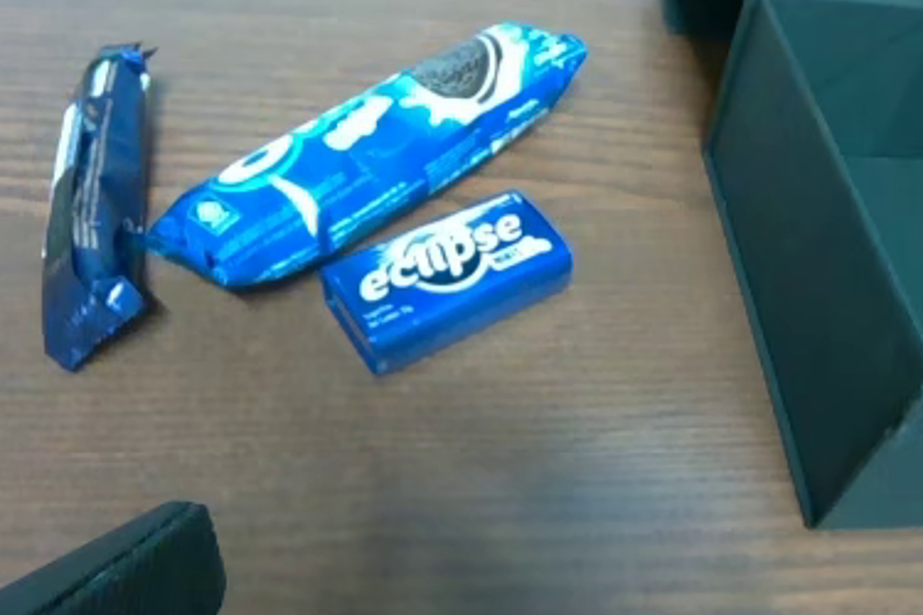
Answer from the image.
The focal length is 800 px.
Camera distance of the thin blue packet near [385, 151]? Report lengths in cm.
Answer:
28.3
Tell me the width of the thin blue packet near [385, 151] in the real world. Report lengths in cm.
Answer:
4.3
